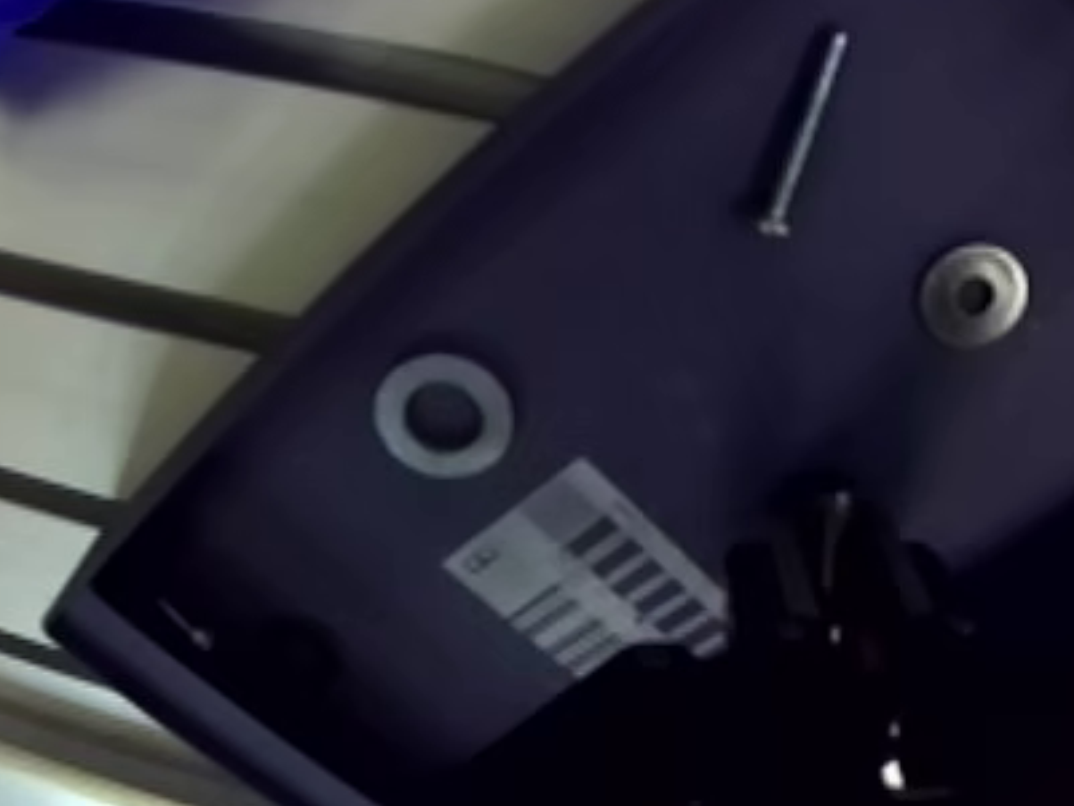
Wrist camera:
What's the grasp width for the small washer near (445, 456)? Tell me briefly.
Around 0.023 m, I'd say.
